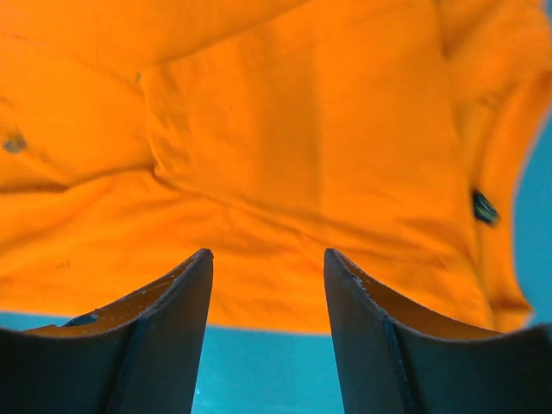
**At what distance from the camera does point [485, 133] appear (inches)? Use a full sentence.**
Point [485, 133] appears at a camera distance of 7.5 inches.

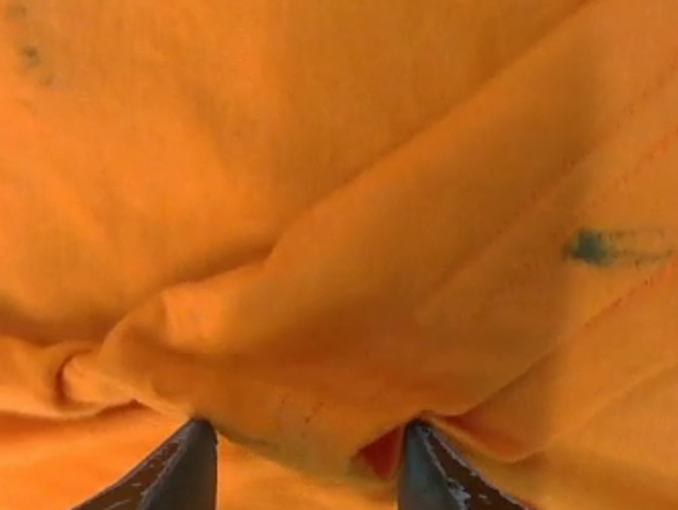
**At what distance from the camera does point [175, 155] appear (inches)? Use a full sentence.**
Point [175, 155] appears at a camera distance of 5.6 inches.

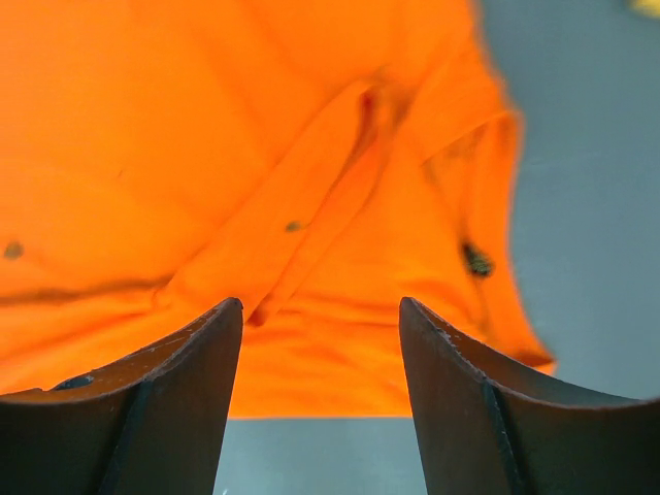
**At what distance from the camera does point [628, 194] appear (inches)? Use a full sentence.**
Point [628, 194] appears at a camera distance of 8.3 inches.

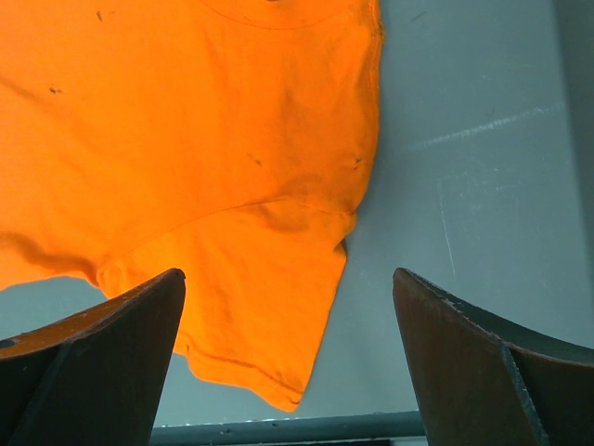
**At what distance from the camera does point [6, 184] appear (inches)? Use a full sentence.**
Point [6, 184] appears at a camera distance of 11.3 inches.

